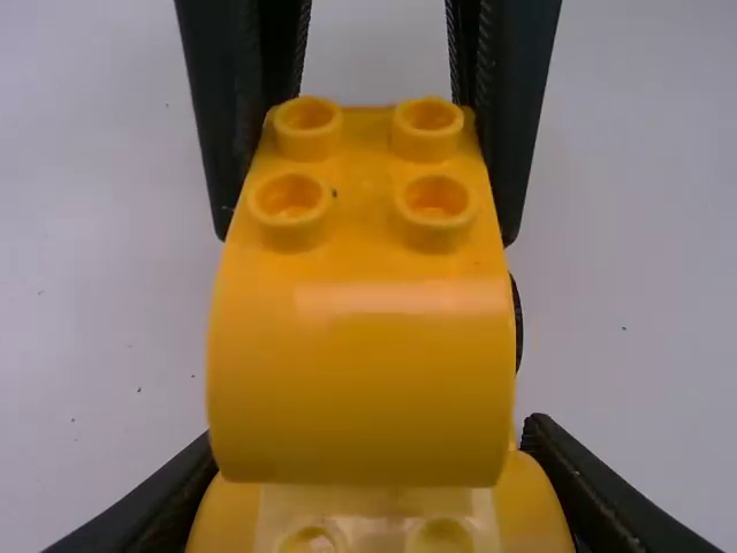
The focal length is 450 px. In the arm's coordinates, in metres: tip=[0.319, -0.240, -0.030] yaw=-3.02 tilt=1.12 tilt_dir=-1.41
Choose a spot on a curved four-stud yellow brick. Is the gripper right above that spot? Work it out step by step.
Curved four-stud yellow brick: at (363, 368)
Going straight down, the gripper lands at: (380, 444)
Gap right in the picture: about 0.003 m
Gap up in the picture: about -0.009 m (measured in the arm's xy plane; from this camera angle, the point appears above the landing spot)
Picture right, in the arm's axes = (cos(yaw), sin(yaw)) = (cos(-3.02), sin(-3.02)) = (-0.993, -0.121)
Picture up, in the arm's axes = (-sin(yaw), cos(yaw)) = (0.121, -0.993)
Move = gap right * picture right + gap up * picture up = 0.003 * (-0.993, -0.121) + (-0.009) * (0.121, -0.993) = (-0.004, 0.009) m
Target = tip + move = (0.319, -0.240) + (-0.004, 0.009) = (0.315, -0.231) m
Distance to move = sqrt((-0.004)^2 + 0.009^2) = 0.010 m
Lined up (within 0.02 m)? 0.010 < 0.02, so yes
